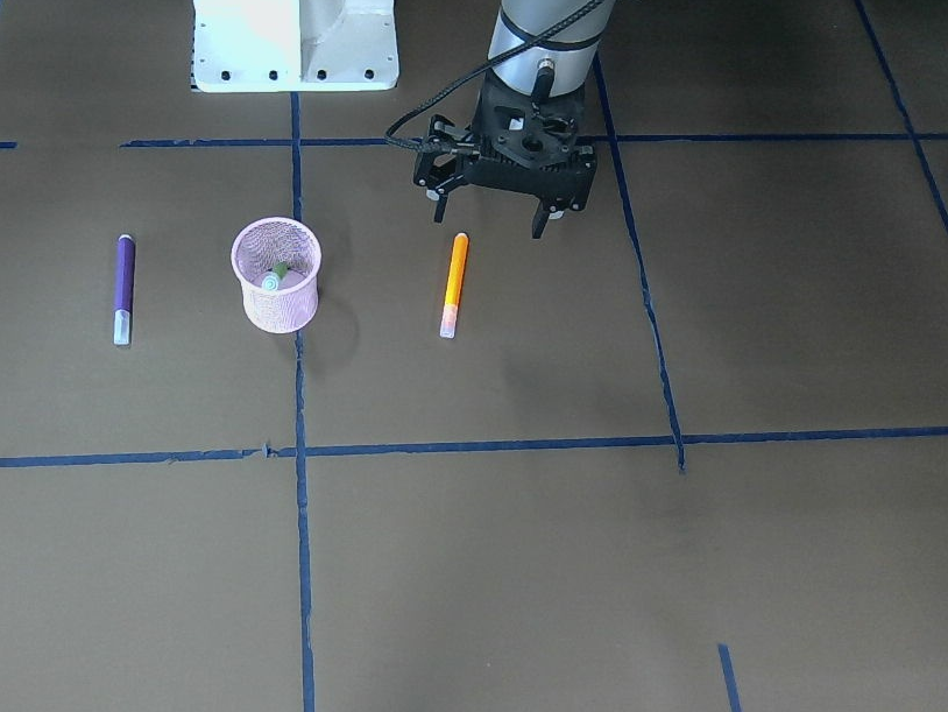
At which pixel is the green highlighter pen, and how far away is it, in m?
(280, 269), 0.894 m
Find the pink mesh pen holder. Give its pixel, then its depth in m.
(277, 259), 0.901 m
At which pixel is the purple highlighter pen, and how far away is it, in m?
(125, 284), 0.896 m
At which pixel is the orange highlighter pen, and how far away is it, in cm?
(459, 255), 93.1 cm
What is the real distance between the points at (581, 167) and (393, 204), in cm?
41.4
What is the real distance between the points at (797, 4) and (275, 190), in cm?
79.6
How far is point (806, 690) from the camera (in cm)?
75.6
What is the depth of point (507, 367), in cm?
88.4
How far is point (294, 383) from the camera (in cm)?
86.4
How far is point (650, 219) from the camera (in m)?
0.972
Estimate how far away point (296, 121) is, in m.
1.006
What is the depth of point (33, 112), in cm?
99.8
